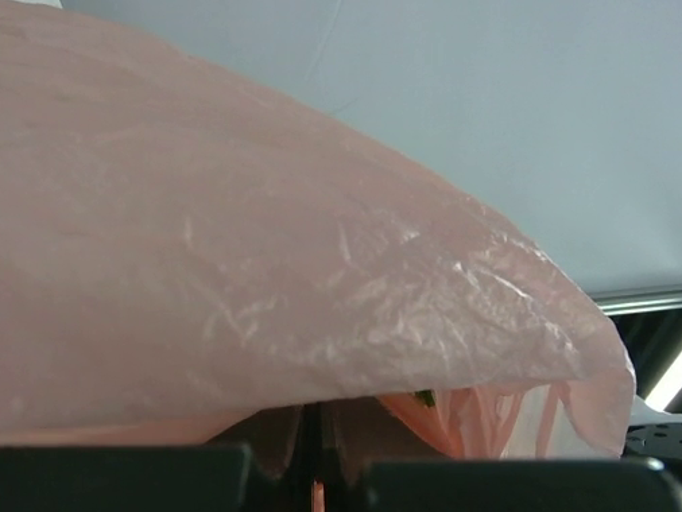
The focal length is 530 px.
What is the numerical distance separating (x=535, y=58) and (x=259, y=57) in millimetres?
323

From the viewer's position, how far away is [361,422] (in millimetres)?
87

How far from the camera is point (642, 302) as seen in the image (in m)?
0.966

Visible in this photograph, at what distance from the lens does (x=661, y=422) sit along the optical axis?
29.3 cm

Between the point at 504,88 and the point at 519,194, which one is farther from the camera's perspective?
the point at 519,194

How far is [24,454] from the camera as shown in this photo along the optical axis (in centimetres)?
3.3

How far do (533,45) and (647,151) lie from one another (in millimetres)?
260

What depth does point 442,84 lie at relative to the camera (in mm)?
645

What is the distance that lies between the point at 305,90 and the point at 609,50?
365 millimetres

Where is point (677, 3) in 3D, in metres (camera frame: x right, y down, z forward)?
(0.378, -0.284, 0.616)

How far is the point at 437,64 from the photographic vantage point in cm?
62.7

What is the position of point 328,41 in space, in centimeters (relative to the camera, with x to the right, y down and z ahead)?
(-1.5, -23.6, 59.2)

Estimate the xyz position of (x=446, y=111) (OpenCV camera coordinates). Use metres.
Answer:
(0.131, -0.180, 0.669)

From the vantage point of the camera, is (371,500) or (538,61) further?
(538,61)

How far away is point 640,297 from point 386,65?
0.673m

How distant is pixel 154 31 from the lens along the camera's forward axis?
55.8 centimetres

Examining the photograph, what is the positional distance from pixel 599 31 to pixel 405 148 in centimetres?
25.6

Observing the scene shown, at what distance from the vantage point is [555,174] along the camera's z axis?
0.759m

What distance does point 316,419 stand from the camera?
0.093 m

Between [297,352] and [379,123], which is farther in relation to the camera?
[379,123]

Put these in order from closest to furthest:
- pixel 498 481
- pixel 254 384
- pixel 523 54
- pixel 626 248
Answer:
pixel 498 481
pixel 254 384
pixel 523 54
pixel 626 248

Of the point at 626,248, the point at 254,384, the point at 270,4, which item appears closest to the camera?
the point at 254,384

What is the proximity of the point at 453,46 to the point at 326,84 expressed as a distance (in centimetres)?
15.0
